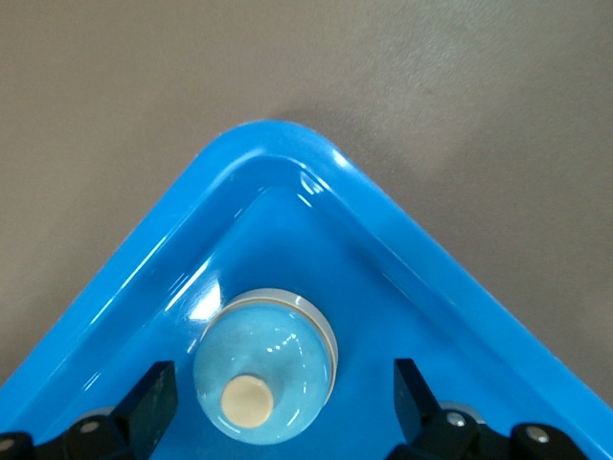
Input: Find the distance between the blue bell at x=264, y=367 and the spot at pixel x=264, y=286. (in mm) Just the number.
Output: 44
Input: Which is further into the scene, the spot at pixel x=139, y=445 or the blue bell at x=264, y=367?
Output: blue bell at x=264, y=367
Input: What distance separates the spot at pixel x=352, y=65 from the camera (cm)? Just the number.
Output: 16.5
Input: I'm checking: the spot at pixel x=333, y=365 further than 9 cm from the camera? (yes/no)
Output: yes
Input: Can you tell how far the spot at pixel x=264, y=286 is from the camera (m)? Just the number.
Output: 0.177
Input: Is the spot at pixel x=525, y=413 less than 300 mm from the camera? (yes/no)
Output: yes
